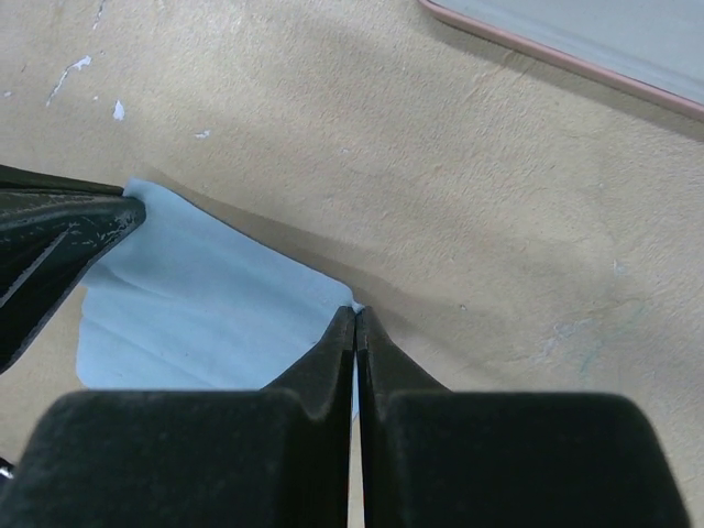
distance from camera to the spot at pixel column 681, row 266: 13.8 centimetres
nearer of the spot at pixel column 609, row 79 and the spot at pixel column 655, row 385: the spot at pixel column 609, row 79
distance from camera to the spot at pixel column 54, row 244: 14.0 centimetres
